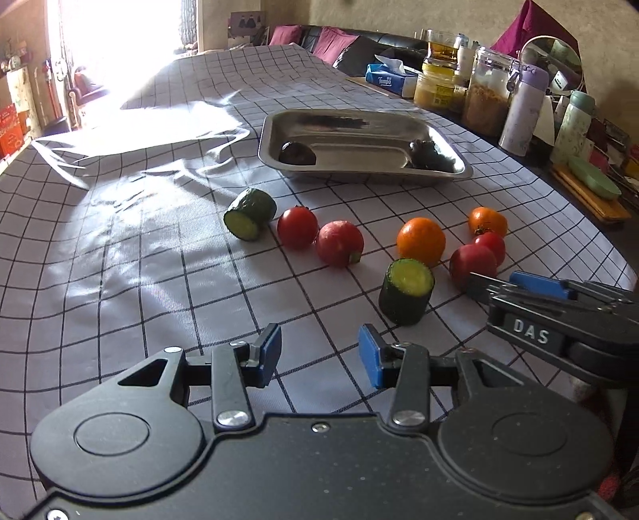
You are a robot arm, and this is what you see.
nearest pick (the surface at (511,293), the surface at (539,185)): the surface at (511,293)
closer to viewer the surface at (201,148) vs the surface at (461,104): the surface at (201,148)
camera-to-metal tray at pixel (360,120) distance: 15.8 in
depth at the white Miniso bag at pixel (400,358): not visible
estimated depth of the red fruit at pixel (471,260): 8.0 in
